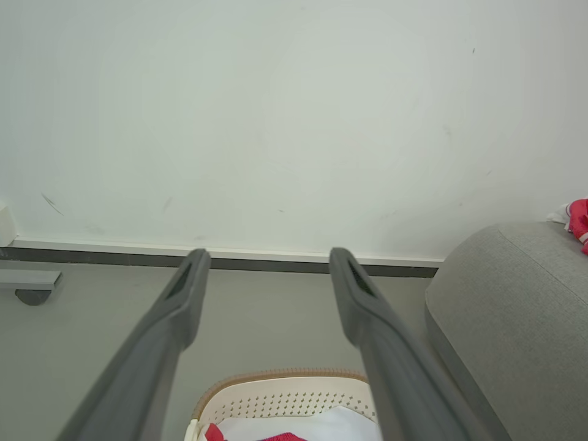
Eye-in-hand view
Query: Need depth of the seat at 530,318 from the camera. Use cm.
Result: Around 47.6 cm.
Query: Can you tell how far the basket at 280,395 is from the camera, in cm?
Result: Estimated at 44.7 cm.
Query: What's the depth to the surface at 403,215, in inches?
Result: Estimated at 32.9 in.
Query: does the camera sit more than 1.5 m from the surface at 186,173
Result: No
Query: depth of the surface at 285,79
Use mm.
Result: 609 mm or so.
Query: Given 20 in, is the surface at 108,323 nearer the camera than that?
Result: No
